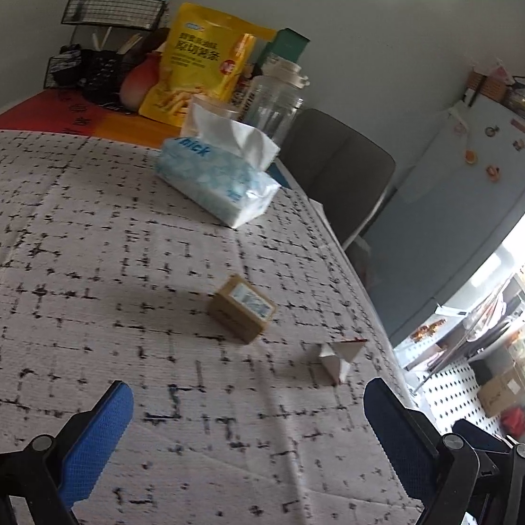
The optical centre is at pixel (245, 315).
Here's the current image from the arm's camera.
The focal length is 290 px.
- xyz of the blue tissue pack relative to the camera, in mm, axes x forward, y left, z up.
= (317, 31, 142)
